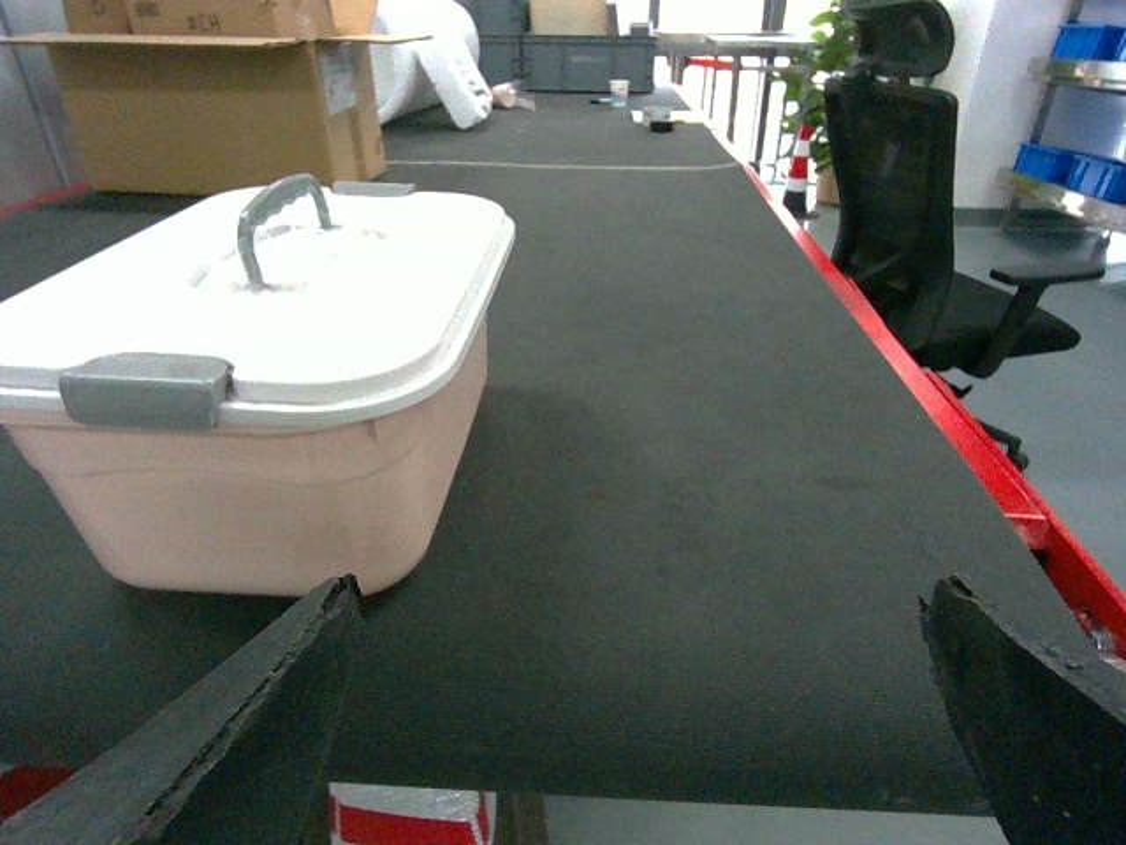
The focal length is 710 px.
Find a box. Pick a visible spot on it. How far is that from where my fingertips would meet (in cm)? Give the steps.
Where the fingertips would meet: at (637, 601), depth ≈ 10.1 cm
Box: at (233, 435), depth ≈ 31.7 cm
Forward = object depth − fingertip depth = 31.7 − 10.1 = 21.6 cm
Right of the fingertips ≈ -16.2 cm
Down from the fingertips ≈ -2.5 cm
Total distance = √(forward² + right² + down²) = √(21.6² + (-16.2)² + (-2.5)²) = 27.1 cm
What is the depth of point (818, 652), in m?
0.38
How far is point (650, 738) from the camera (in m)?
0.35
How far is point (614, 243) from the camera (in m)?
1.01
